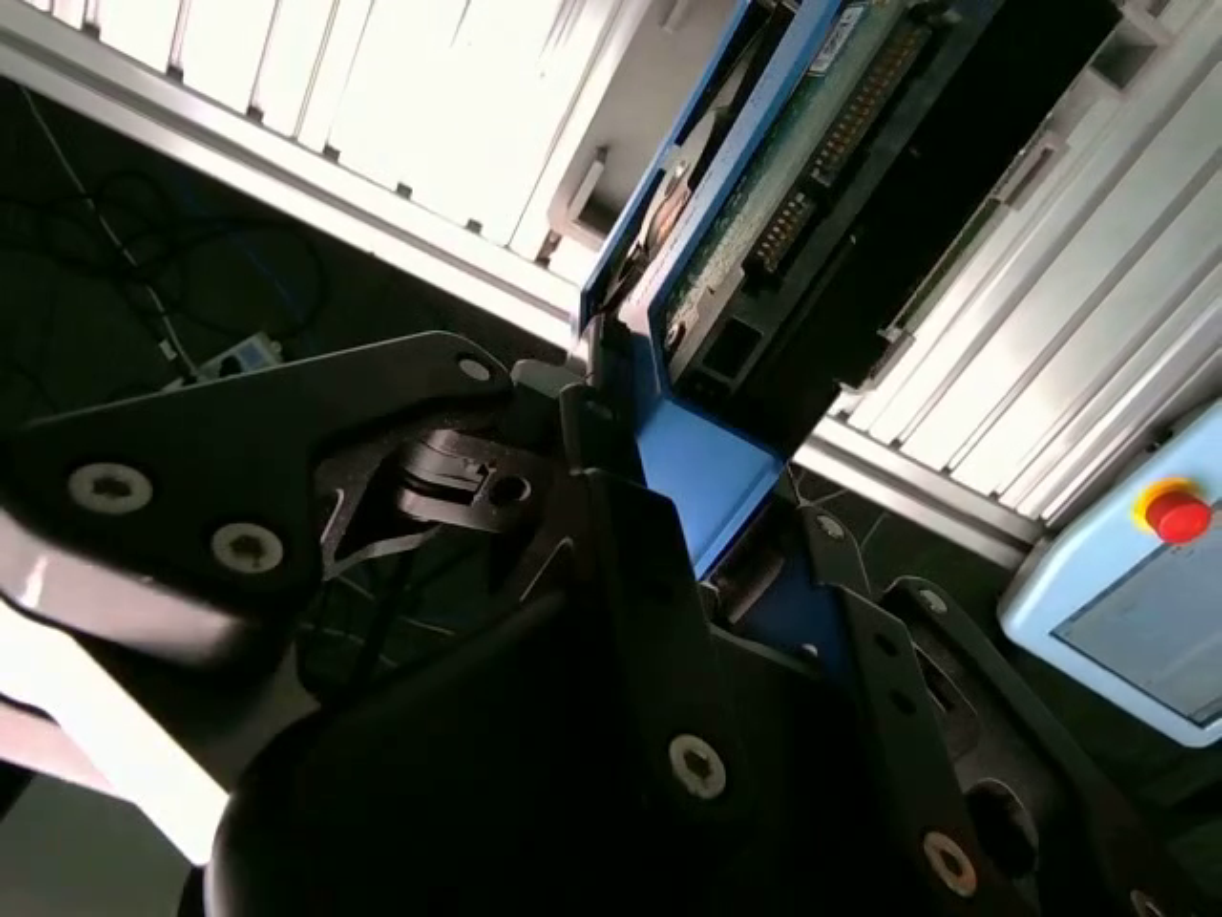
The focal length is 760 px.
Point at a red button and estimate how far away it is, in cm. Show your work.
Location: (1177, 516)
Endpoints: (1179, 491), (1179, 543)
Size in the image = 543 - 491 = 52 px
Actual size: about 2.9 cm
Distance from the camera = focal length * actual size / size in the image = 760 * 2.9 / 52 = 42.4 cm
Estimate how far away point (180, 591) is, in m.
0.063
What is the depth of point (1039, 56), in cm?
10.3
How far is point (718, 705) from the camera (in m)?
0.074
